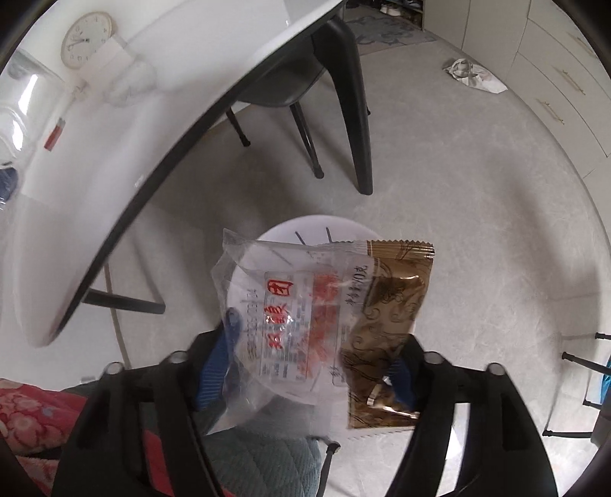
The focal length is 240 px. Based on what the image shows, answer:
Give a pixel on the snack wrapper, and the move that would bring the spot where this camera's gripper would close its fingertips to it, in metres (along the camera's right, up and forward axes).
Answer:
(321, 317), offset (0.006, 0.009, -0.032)

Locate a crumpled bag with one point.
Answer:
(476, 75)

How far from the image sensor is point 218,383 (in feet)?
0.262

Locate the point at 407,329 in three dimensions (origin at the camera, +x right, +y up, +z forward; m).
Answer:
(0.042, -0.032, 0.087)

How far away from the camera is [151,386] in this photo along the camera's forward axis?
61 mm

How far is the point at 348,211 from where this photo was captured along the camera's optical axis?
33.05 inches

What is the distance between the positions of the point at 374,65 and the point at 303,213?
102.2cm

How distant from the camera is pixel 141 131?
11.6 cm

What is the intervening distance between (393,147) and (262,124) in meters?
0.632

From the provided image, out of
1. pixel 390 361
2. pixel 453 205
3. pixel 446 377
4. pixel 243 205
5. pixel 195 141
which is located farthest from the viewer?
pixel 243 205

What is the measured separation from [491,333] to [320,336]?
0.896 metres

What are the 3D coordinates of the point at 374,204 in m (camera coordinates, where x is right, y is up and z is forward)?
(0.258, 0.176, 0.823)

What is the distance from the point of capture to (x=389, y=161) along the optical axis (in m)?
0.846

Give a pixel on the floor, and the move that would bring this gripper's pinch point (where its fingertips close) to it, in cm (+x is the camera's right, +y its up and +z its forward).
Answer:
[477, 191], offset (70.0, 28.2, 61.0)

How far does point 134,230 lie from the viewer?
1.111 meters

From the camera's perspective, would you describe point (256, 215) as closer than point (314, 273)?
No

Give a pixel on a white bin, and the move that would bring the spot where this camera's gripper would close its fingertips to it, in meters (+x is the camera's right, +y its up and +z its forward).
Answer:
[344,224], offset (0.052, 0.074, 0.178)

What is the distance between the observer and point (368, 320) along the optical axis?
92mm

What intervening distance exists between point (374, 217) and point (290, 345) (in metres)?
0.777

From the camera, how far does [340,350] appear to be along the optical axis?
0.311 ft

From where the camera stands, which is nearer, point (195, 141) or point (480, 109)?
point (195, 141)
